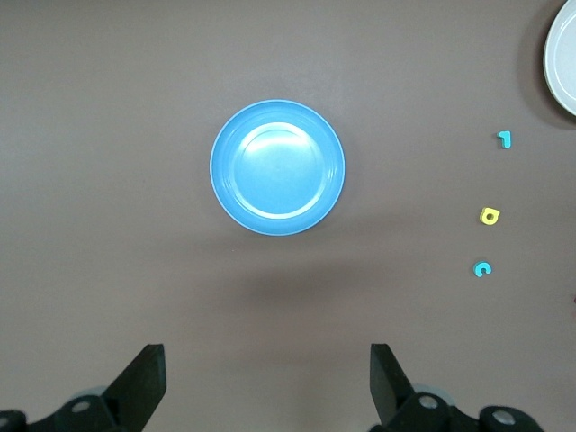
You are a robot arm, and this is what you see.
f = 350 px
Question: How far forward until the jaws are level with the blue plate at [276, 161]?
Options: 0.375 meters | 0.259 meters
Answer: 0.375 meters

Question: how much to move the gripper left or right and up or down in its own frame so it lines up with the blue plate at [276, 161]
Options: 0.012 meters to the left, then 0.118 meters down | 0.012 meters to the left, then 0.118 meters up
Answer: 0.012 meters to the left, then 0.118 meters up

